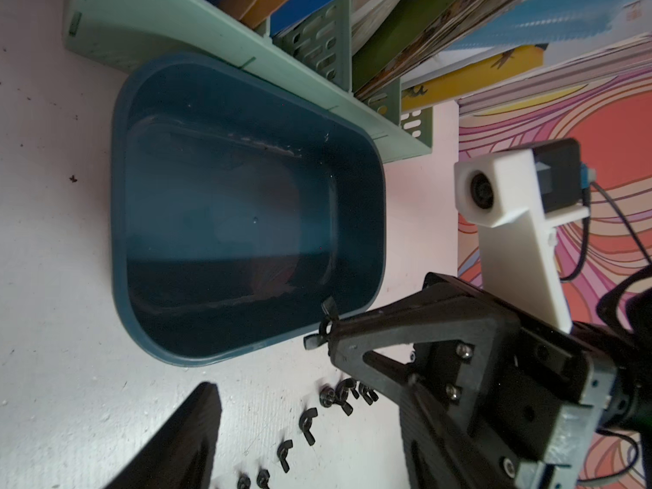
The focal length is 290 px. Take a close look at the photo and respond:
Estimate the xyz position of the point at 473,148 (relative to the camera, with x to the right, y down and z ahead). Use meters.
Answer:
(0.359, -0.222, 0.728)

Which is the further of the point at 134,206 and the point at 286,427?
the point at 286,427

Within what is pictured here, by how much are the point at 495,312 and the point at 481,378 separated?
0.105ft

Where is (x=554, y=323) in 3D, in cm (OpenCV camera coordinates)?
(11.1, 3.6, 15.0)

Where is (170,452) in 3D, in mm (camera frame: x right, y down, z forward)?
(-36, 44, 65)

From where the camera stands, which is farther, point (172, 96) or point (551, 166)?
point (172, 96)

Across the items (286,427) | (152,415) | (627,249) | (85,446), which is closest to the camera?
(85,446)

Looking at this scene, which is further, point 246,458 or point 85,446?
point 246,458

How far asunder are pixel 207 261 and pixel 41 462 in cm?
13.8

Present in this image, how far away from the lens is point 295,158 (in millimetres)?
291

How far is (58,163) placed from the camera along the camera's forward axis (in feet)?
0.510

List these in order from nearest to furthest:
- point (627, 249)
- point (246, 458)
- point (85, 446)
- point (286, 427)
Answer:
point (85, 446) < point (246, 458) < point (286, 427) < point (627, 249)

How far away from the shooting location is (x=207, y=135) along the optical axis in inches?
8.65

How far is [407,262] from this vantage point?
490mm

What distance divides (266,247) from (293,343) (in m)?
0.100

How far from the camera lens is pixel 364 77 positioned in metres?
0.263

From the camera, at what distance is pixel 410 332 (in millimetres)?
151

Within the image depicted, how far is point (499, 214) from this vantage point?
0.147 metres

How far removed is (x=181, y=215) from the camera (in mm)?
207

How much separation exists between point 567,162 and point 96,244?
25.9cm

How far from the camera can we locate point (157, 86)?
0.154 meters

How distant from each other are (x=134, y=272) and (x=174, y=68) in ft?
0.395

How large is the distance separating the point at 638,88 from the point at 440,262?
1.494 feet
